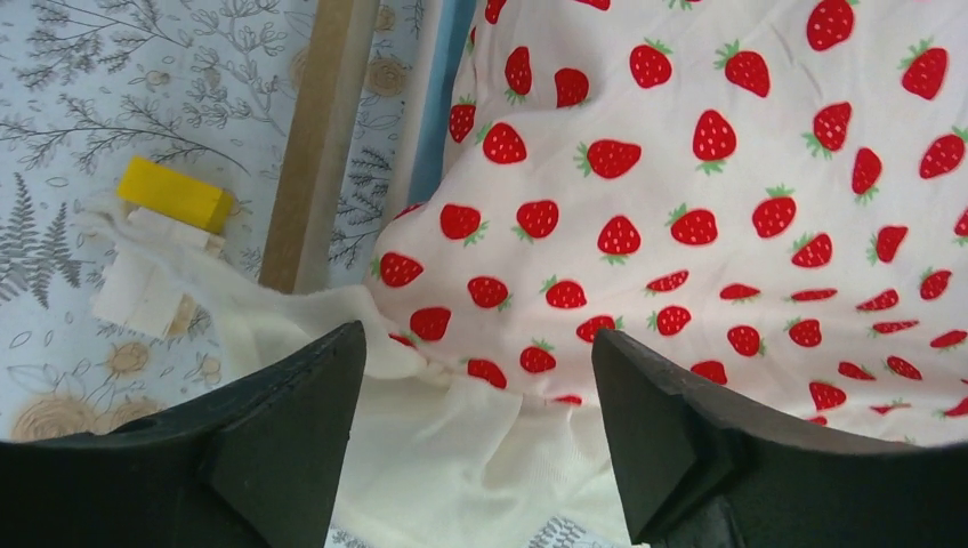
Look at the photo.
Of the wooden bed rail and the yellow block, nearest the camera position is the wooden bed rail.
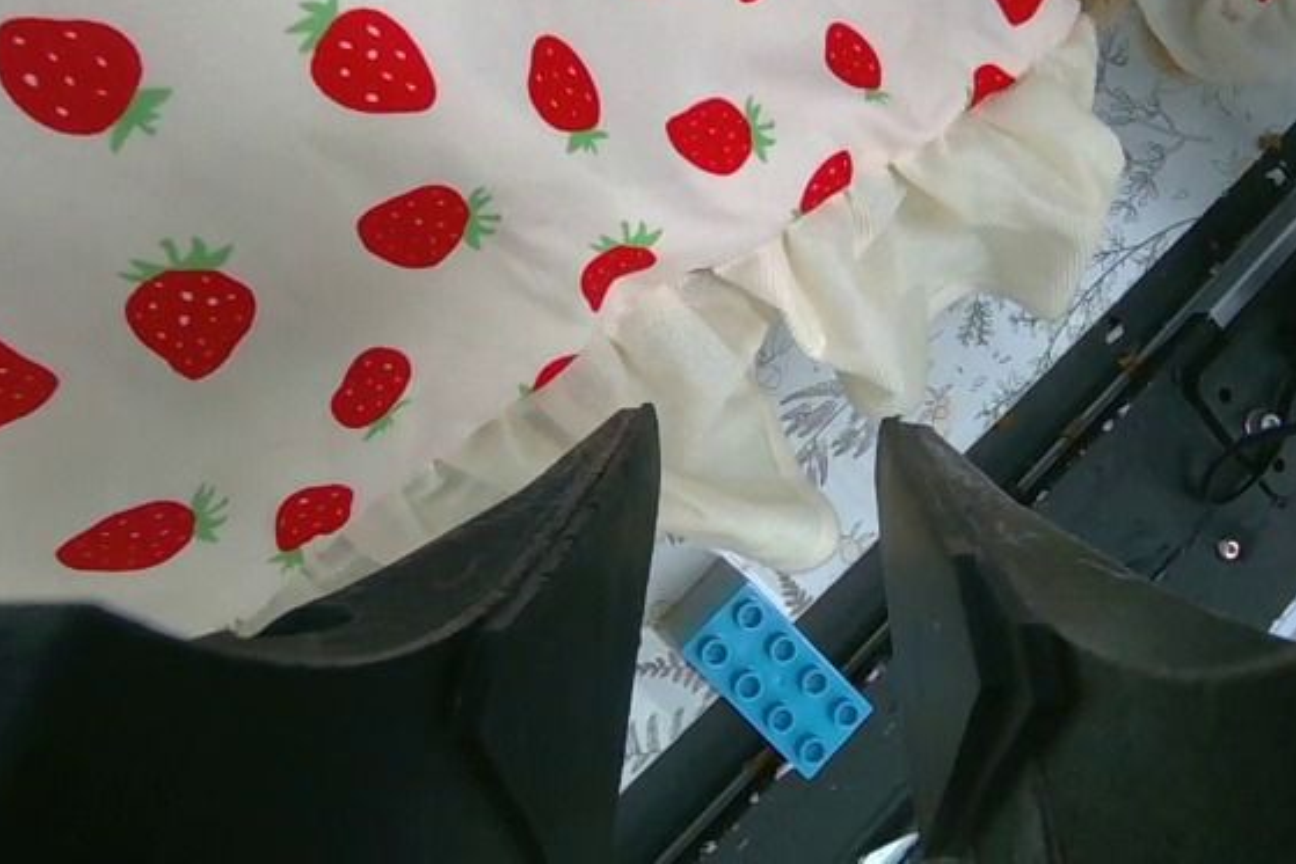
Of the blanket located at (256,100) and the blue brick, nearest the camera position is the blanket.
